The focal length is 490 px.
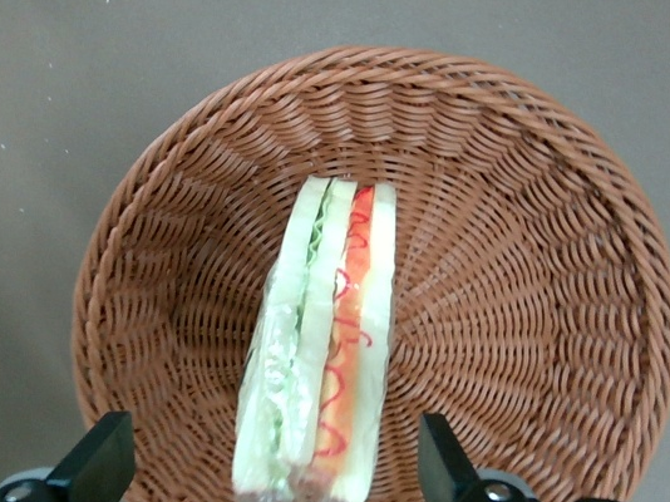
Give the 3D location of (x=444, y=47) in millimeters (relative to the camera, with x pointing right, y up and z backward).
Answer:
(59, 110, -268)

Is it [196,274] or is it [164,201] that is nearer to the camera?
[164,201]

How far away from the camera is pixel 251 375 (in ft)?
0.62

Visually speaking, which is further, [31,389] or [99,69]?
[31,389]

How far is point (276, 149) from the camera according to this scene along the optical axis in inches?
10.01

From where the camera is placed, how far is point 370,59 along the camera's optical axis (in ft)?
0.70

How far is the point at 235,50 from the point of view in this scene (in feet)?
0.87

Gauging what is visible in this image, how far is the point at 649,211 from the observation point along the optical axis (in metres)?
0.23

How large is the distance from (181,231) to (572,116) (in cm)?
19.7

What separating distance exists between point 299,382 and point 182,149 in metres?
0.12

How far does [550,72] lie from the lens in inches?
10.70

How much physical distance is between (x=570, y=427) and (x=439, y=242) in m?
0.13

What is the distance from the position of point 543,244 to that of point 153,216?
0.21m

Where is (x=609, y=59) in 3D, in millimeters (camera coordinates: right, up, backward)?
(149, 104, -272)

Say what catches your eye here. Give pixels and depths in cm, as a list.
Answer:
- sandwich (319,360): 18.5 cm
- basket (538,207): 25.8 cm

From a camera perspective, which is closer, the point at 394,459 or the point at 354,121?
the point at 354,121

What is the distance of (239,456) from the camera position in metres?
0.17

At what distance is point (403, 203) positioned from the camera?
0.869ft
